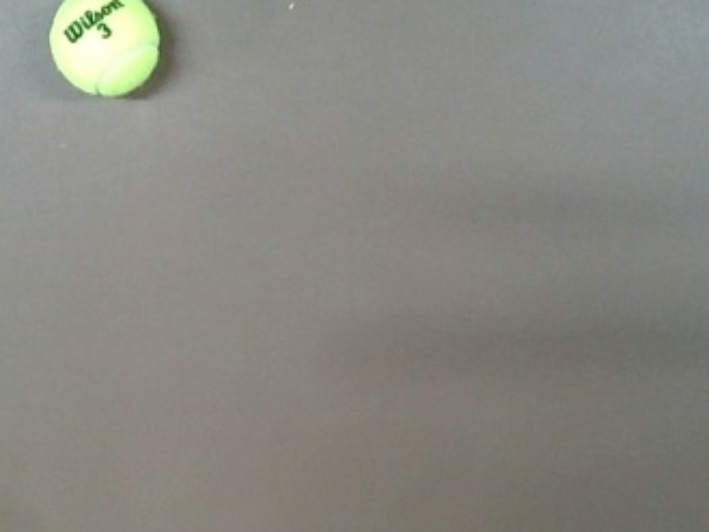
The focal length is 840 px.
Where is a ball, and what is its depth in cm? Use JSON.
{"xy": [102, 39], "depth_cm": 50.9}
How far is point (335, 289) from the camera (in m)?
0.605
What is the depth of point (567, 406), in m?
0.619
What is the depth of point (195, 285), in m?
0.609
